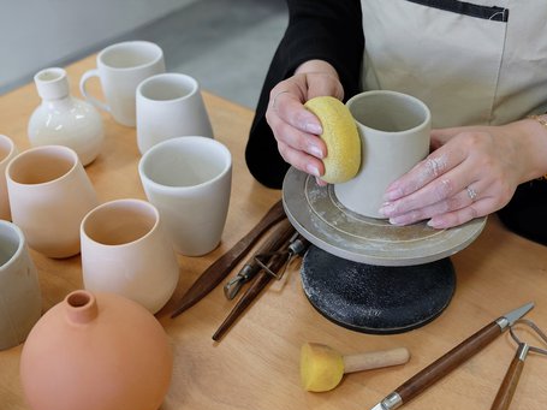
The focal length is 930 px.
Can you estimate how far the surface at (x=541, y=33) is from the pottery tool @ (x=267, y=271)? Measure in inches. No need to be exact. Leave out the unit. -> 13
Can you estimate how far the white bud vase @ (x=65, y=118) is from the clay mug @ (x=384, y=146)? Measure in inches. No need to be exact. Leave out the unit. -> 14
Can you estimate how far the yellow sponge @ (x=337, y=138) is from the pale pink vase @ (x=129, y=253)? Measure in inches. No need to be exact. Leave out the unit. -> 7
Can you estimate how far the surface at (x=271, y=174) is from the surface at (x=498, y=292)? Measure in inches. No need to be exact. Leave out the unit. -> 10
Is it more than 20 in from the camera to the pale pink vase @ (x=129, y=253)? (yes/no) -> yes
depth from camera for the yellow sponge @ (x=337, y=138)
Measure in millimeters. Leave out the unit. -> 715
